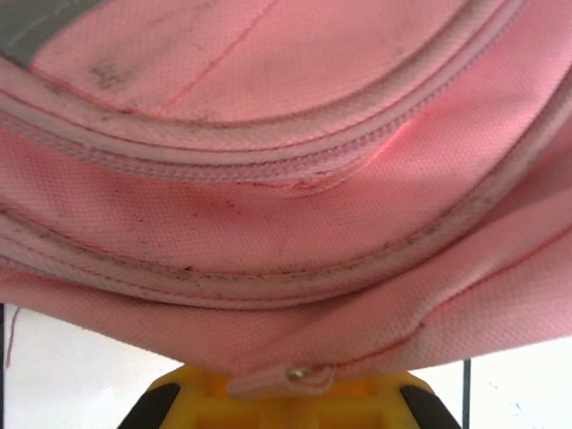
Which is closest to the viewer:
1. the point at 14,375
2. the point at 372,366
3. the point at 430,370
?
the point at 372,366

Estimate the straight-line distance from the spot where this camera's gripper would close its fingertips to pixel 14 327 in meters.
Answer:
0.116

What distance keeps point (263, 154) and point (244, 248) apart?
0.078ft

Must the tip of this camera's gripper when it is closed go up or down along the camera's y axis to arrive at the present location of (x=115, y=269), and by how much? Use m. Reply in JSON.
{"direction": "up", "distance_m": 0.022}

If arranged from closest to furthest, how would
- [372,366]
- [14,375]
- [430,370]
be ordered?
[372,366] → [14,375] → [430,370]

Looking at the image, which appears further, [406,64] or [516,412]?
[516,412]

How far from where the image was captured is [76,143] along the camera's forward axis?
0.261ft

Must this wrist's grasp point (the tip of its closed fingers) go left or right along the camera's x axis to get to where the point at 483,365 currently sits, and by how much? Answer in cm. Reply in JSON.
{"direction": "right", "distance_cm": 9.4}

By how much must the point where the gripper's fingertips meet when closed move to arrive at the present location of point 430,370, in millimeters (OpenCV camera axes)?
(67, 38, 70)

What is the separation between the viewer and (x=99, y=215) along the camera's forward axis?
8.5cm

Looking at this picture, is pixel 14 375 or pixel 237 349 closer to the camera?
pixel 237 349

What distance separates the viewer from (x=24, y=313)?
0.137m

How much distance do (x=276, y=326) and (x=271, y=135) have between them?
43mm

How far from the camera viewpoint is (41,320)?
13.8cm

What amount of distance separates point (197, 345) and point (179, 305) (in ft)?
0.036

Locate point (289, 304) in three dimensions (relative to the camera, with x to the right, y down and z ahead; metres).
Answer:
(0.001, 0.021, 0.085)

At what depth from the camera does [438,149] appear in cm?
8.9

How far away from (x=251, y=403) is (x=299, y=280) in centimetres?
3.2

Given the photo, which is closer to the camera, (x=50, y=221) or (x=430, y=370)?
(x=50, y=221)

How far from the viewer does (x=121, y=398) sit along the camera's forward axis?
0.143 metres

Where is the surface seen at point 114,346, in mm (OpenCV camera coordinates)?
(-69, 53, 142)

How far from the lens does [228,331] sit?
0.081 m

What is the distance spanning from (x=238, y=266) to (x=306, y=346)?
0.081 ft

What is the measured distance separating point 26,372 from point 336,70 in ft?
0.520

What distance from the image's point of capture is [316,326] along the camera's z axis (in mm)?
77

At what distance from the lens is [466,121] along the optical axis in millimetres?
89

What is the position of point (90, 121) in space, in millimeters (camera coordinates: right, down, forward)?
(-44, -22, 79)
